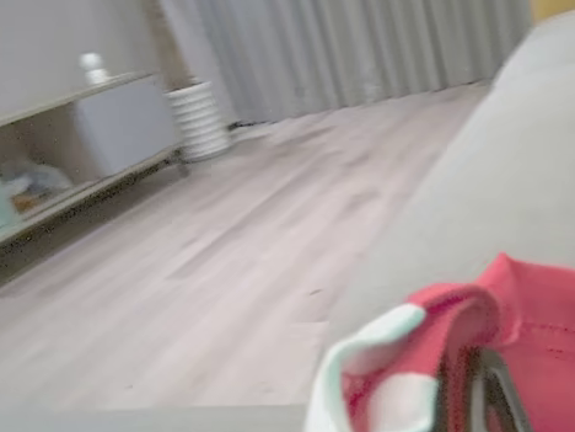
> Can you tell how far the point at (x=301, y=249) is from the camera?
Roughly 183.9 centimeters from the viewpoint.
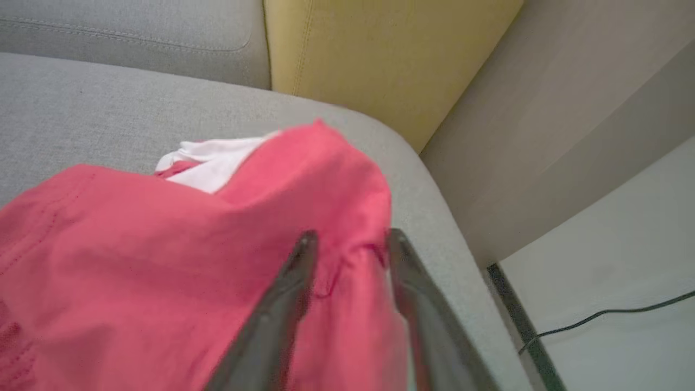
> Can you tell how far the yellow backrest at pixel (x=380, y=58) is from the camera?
Roughly 36.0 centimeters from the viewpoint.
